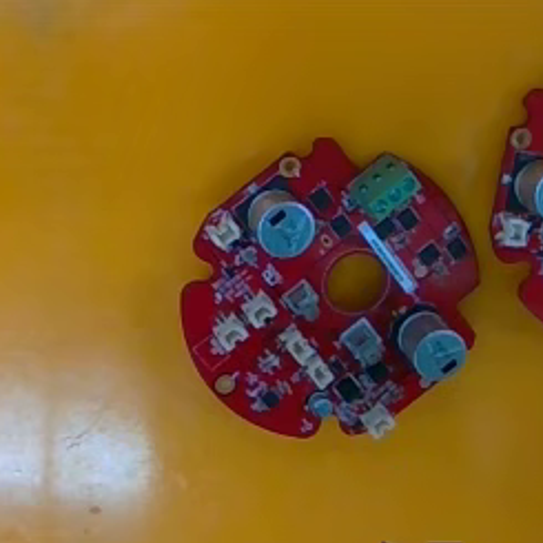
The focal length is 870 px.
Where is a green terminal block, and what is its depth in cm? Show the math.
Location: (384, 189)
Edge pixels: (362, 208), (406, 165)
Span in pixels = √((406 - 362)² + (208 - 165)²) = 62 px
Physical span ≈ 1.8 cm
Depth = focal length × physical span / span in pixels = 870 × 1.8 / 62 = 25.3 cm
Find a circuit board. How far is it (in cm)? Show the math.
Location: (269, 331)
Edge pixels: (216, 391), (446, 200)
Span in pixels = √((446 - 216)² + (391 - 200)²) = 299 px
Physical span ≈ 9.1 cm
Depth = focal length × physical span / span in pixels = 870 × 9.1 / 299 = 26.5 cm
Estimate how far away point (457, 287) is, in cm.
26.4
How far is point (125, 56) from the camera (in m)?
0.248
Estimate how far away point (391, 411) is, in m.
0.271
